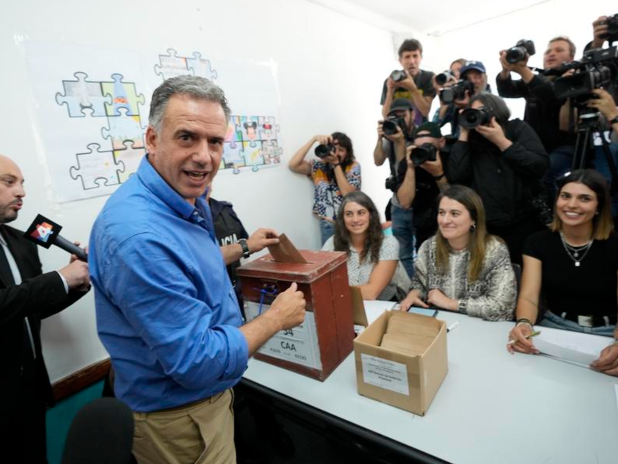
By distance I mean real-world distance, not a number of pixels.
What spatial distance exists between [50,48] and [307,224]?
1.97 meters

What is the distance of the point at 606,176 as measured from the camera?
6.34ft

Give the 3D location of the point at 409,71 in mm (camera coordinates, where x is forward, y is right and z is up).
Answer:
(3111, 898, 1434)

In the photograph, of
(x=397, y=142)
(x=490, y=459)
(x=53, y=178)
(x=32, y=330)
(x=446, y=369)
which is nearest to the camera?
(x=490, y=459)

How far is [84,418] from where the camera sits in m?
0.45

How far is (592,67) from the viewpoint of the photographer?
174 centimetres

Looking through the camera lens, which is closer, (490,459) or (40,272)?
(490,459)

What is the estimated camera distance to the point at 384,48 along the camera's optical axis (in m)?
3.94

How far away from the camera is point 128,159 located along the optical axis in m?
2.02

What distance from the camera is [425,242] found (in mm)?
1854

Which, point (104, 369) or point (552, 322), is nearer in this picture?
point (552, 322)

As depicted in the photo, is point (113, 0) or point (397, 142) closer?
point (113, 0)

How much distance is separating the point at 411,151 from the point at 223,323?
5.36 feet

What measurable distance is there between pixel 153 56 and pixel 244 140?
0.73m

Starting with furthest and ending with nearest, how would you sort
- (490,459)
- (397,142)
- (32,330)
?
(397,142) > (32,330) > (490,459)

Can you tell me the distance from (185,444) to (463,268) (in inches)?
53.1

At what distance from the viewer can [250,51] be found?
8.46 feet

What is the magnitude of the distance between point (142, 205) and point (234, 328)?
0.36 m

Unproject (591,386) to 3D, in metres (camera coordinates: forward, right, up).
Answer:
(1.01, 0.84, -0.46)

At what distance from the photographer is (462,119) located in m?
1.99

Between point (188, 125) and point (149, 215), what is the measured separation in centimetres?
24

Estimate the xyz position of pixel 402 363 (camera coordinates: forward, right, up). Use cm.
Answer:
(97, 26, -36)

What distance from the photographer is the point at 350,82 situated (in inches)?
136
